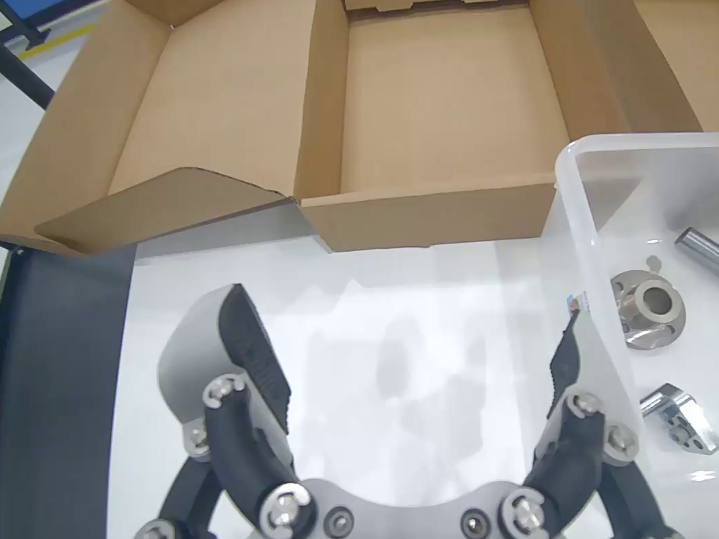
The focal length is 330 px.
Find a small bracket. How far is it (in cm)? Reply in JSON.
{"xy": [684, 419], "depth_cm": 18.4}
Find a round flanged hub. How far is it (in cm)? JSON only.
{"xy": [648, 307], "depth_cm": 21.1}
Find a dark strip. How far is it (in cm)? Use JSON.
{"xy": [47, 426], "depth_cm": 25.1}
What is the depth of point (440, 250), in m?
0.243
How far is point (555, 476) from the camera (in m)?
0.068
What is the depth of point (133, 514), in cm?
21.3
